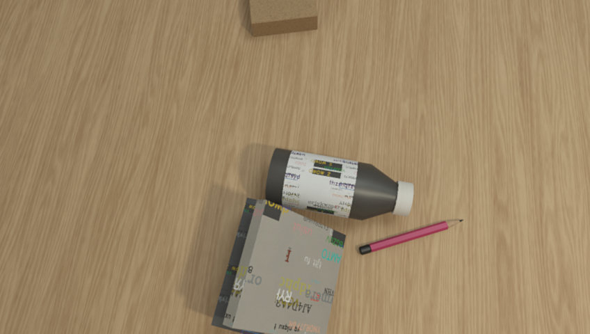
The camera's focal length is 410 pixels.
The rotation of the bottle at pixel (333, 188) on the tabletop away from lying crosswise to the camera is 11 deg.
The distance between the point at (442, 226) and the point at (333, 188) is 4 inches.
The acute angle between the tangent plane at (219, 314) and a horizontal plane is 0 deg.
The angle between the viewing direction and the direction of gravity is 18 deg.
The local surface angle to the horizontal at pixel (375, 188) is 27 deg.
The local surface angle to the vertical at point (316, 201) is 38 deg.
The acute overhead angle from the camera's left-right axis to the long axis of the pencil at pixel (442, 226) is 16 deg.
